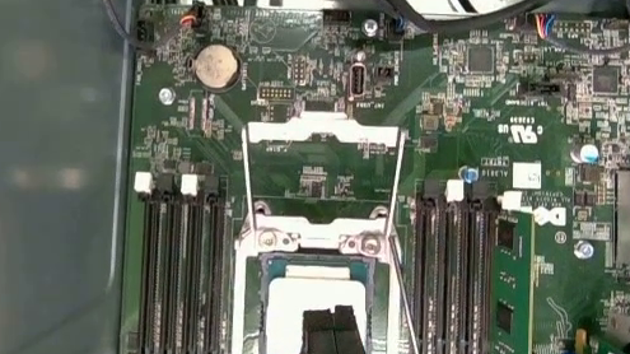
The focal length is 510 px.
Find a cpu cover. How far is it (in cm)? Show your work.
Position in the image: (322, 122)
Edges: (248, 126), (397, 131)
Span in the image = √((397 − 248)² + (131 − 126)²) = 149 px
Actual span ≈ 6.9 cm
Depth = focal length × actual span ÷ span in the image = 510 × 6.9 ÷ 149 = 23.6 cm
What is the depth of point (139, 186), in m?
0.218
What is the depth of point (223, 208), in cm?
23.3
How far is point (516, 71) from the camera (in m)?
0.234
